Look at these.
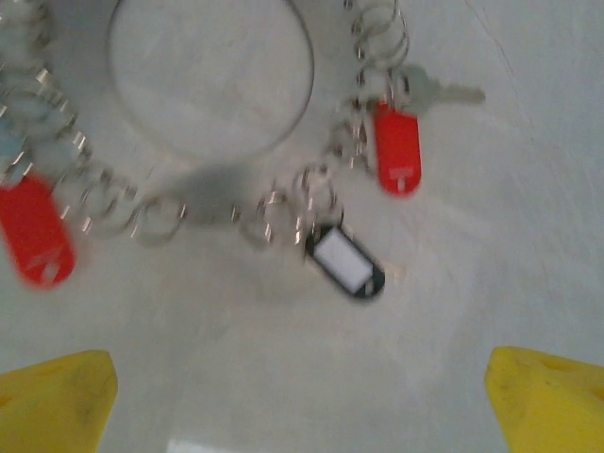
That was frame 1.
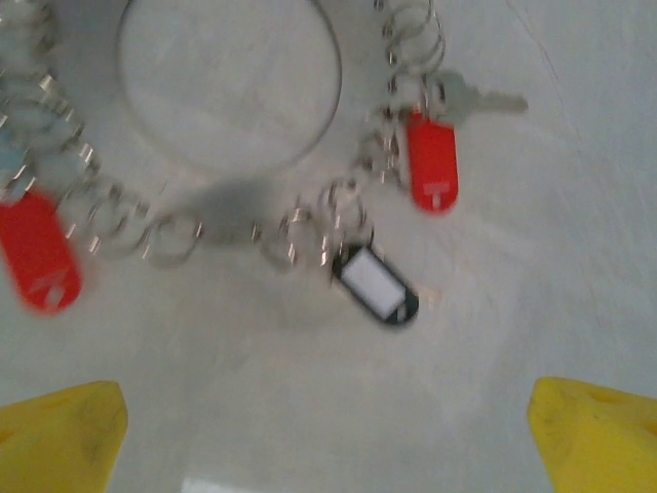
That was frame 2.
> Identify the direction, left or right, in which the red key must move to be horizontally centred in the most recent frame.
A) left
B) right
B)
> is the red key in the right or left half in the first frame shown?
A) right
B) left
B)
